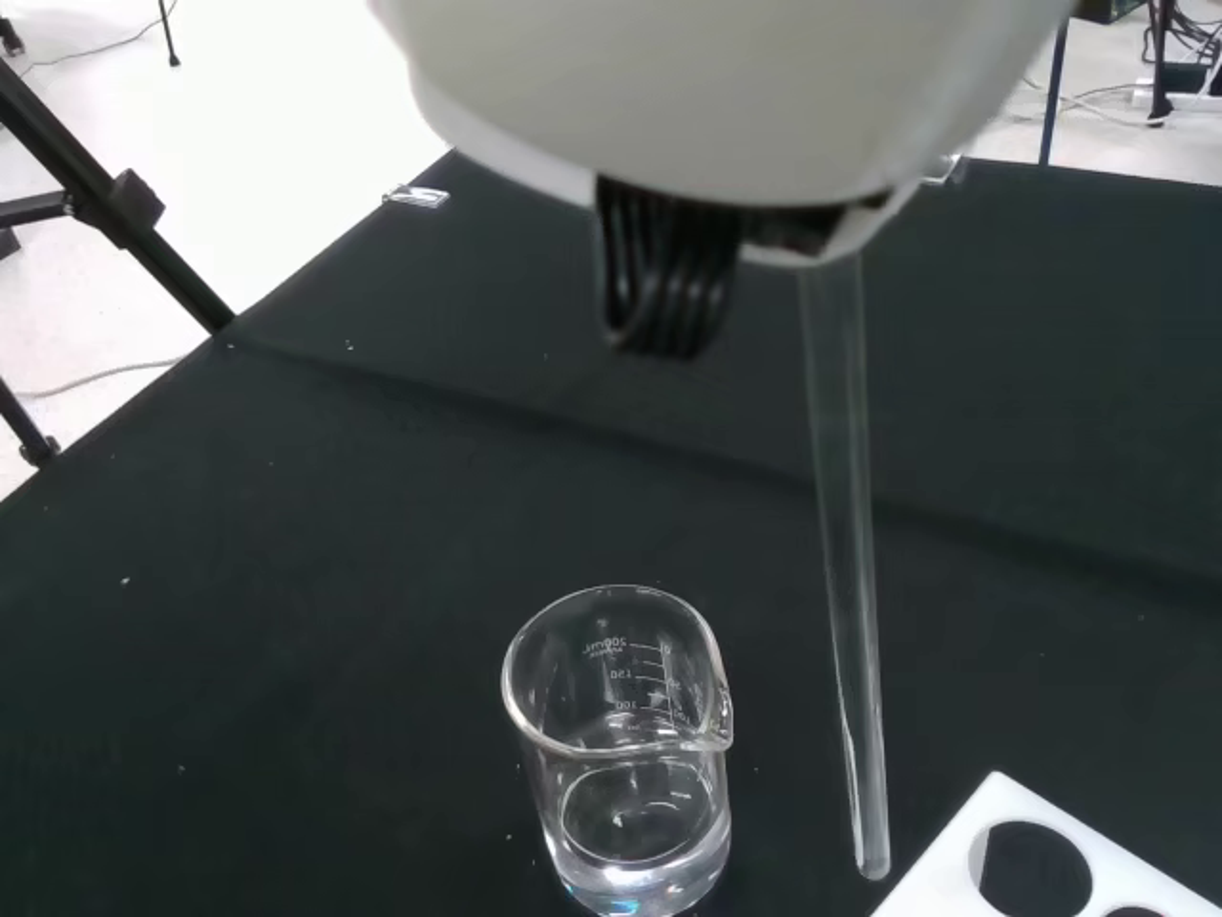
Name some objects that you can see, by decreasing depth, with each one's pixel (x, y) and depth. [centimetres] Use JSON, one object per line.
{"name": "black tripod", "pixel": [125, 209], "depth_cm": 68.5}
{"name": "clear glass beaker", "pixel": [617, 696], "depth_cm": 41.0}
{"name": "white rack with holes", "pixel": [946, 881], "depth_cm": 30.4}

